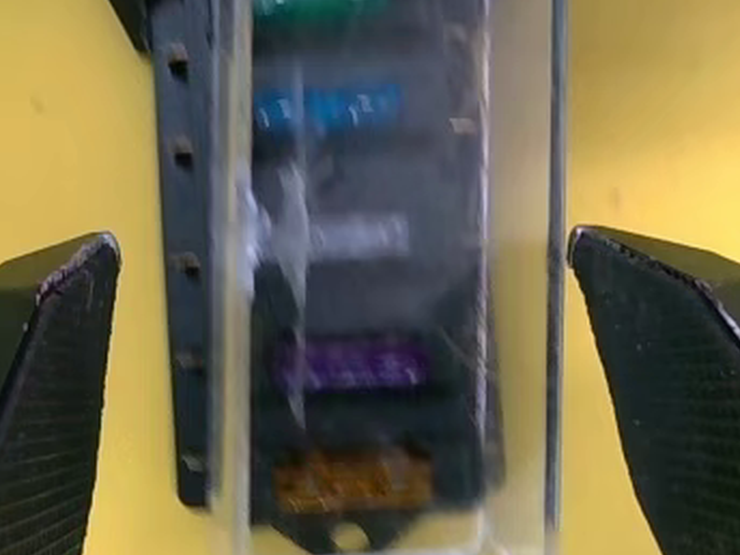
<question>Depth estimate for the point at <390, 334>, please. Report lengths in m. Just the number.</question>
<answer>0.117</answer>
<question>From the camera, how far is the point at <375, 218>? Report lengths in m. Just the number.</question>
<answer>0.114</answer>
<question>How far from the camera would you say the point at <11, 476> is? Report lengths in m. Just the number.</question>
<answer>0.065</answer>
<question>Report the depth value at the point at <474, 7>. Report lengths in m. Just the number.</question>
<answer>0.115</answer>
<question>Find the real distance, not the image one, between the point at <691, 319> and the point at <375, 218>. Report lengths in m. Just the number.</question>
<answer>0.045</answer>
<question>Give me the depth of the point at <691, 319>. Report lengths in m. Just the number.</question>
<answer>0.081</answer>
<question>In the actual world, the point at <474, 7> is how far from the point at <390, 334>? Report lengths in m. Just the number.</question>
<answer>0.046</answer>
